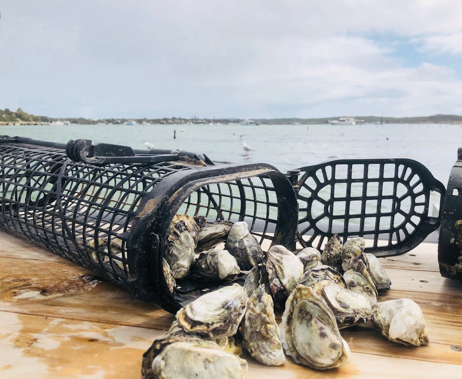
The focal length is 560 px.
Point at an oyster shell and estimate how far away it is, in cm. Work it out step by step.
Position in the image: (312, 331)
Endpoints: (292, 291), (331, 367)
Size in pixels = √((331 - 292)² + (367 - 291)²) = 85 px
Actual size ≈ 7.7 cm
Depth = focal length · actual size / size in pixels = 560 · 7.7 / 85 = 50.7 cm
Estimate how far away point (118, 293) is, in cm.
65.7
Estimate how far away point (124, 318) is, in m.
0.595
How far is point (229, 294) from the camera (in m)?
0.529
